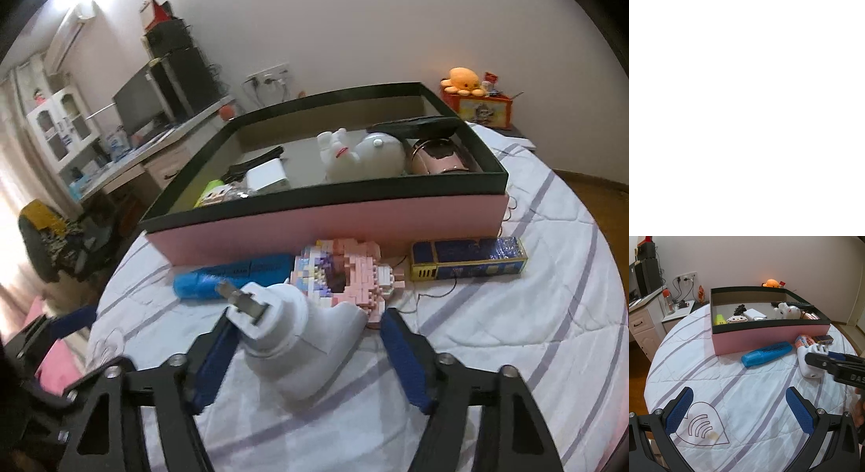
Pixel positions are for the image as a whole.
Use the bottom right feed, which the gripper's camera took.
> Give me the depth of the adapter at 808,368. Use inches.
6.2 in
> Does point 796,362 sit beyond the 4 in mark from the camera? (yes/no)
yes
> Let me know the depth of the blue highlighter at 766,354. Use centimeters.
18.1 cm
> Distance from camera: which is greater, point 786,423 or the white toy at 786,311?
the white toy at 786,311
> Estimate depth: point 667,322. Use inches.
32.5 in
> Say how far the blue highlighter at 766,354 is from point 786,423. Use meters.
0.110 m
